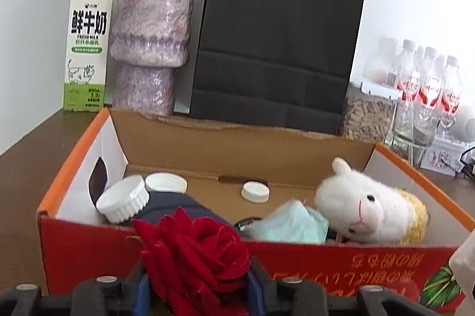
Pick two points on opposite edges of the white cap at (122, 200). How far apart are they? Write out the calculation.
Physical span ~ 3.8 cm
Edges: (103, 214), (144, 185)
Apparent span = sqrt((144 - 103)**2 + (214 - 185)**2) = 50 px
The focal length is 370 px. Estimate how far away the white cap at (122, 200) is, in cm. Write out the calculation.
Distance from the camera = focal length * physical span / apparent span = 370 * 3.8 / 50 = 28.1 cm
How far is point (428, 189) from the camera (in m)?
0.321
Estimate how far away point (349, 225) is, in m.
0.249
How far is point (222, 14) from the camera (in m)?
0.547
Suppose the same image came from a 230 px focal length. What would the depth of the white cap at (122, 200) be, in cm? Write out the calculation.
Distance from the camera = focal length * physical span / apparent span = 230 * 3.8 / 50 = 17.5 cm
